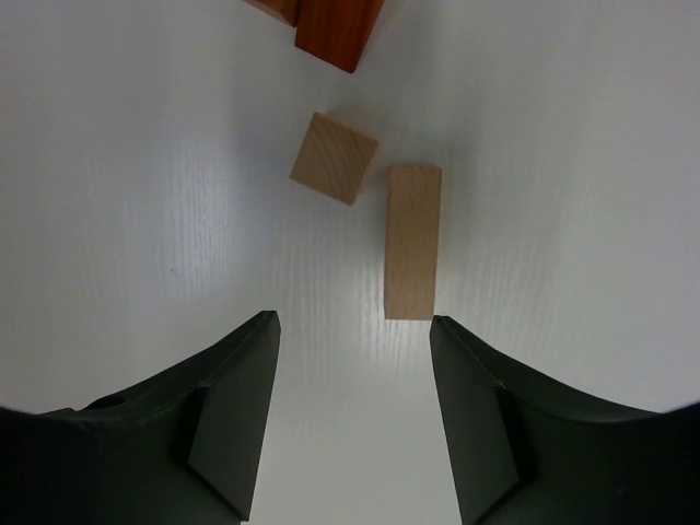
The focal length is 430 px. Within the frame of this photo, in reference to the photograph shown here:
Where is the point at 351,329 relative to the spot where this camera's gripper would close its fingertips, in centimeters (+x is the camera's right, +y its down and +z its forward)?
(-0.1, 1.1, 7.9)

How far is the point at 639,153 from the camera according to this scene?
7.62 inches

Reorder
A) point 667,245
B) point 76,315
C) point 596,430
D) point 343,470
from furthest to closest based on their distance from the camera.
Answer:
point 343,470, point 76,315, point 667,245, point 596,430

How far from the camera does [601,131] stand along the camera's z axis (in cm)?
19.1

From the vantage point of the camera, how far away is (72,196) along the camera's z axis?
0.213m

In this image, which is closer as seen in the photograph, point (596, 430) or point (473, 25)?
point (596, 430)

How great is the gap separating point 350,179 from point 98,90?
127 mm

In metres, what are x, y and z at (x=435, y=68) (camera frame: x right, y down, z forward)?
(0.034, -0.087, 0.187)

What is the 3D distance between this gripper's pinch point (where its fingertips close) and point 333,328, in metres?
0.080

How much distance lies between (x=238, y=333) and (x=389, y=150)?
115 millimetres

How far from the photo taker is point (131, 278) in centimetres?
22.5

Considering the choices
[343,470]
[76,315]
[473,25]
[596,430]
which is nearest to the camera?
[596,430]

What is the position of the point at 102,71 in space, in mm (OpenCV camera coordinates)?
(-117, -89, 194)

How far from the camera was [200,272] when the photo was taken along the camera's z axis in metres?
0.222

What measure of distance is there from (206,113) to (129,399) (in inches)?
6.09

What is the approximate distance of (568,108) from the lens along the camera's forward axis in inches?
7.45

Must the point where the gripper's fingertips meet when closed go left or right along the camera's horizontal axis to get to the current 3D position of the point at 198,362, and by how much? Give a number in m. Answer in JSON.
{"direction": "left", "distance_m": 0.035}

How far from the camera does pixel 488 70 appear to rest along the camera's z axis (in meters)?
0.186

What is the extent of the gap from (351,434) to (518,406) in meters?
0.191

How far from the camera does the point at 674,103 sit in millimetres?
186

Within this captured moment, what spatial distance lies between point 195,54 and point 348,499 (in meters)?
0.257

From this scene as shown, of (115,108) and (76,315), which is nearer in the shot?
(115,108)

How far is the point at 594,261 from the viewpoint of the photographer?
21.0 cm

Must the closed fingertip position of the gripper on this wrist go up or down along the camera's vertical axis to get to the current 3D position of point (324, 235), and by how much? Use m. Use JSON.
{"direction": "up", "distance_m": 0.037}

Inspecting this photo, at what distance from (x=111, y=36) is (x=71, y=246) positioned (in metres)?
0.105

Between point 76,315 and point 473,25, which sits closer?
point 473,25

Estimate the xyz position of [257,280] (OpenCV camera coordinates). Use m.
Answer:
(-0.052, 0.007, 0.222)
